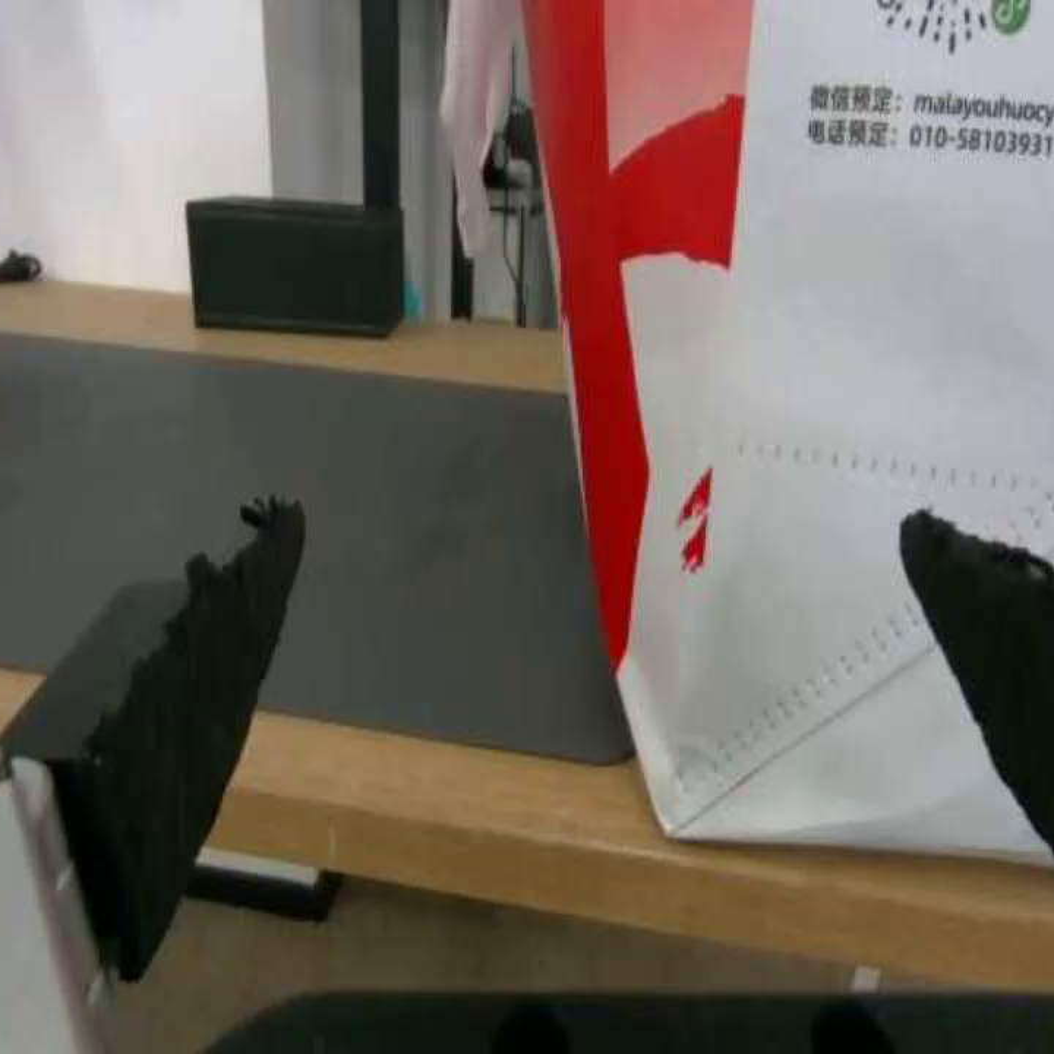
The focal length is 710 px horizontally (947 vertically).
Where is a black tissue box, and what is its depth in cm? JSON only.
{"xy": [277, 265], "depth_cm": 71.9}
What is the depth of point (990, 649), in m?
0.10
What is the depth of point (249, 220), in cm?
70.6
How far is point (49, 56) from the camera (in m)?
0.83
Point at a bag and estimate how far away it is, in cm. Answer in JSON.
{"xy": [898, 253], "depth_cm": 17.7}
